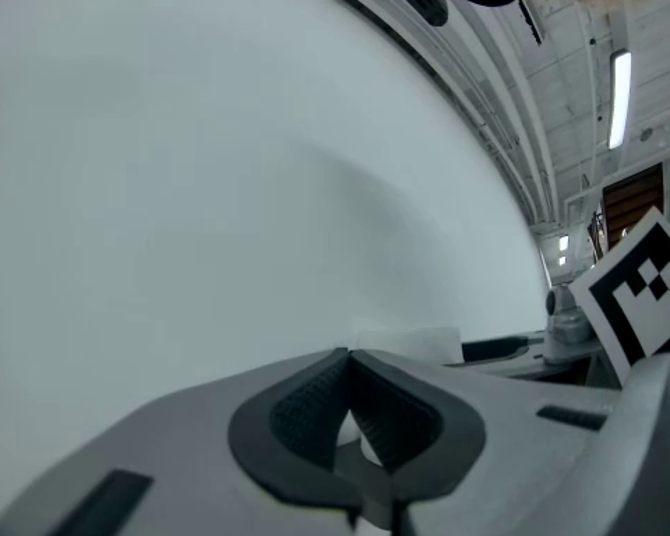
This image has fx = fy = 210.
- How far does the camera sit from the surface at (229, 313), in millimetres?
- Maybe 141 millimetres.
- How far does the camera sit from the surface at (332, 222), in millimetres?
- Maybe 214 millimetres.
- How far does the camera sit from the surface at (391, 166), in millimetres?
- Maybe 313 millimetres.
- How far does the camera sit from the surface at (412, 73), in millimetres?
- Maybe 634 millimetres.
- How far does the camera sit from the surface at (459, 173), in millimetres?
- Maybe 569 millimetres.
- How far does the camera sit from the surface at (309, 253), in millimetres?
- Maybe 190 millimetres.
